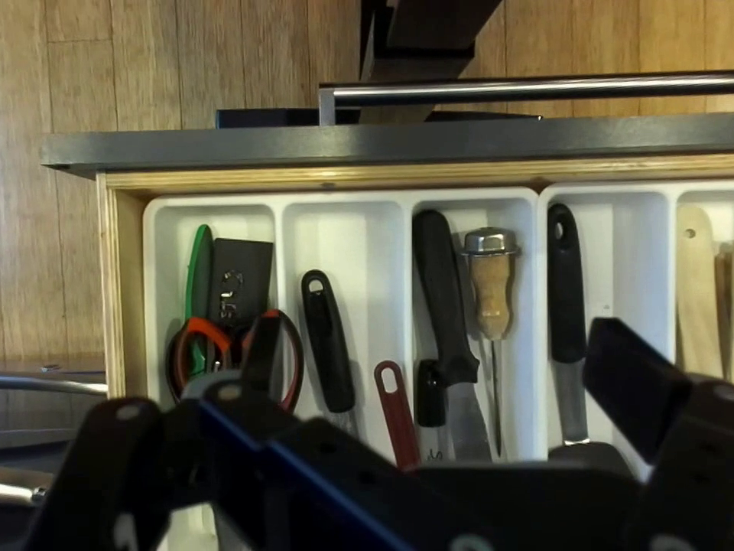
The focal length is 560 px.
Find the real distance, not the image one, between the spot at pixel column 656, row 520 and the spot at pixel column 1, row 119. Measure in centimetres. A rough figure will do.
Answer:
about 155 centimetres
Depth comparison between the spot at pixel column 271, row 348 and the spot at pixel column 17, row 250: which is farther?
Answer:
the spot at pixel column 17, row 250
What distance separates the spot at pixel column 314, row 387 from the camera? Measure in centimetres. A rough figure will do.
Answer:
about 43 centimetres
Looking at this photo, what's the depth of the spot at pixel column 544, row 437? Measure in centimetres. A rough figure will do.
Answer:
about 41 centimetres
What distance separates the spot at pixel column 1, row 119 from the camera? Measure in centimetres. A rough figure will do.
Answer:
about 127 centimetres
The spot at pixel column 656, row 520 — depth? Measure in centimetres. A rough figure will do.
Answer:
about 8 centimetres
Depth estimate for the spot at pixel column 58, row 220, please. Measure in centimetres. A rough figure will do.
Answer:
about 129 centimetres
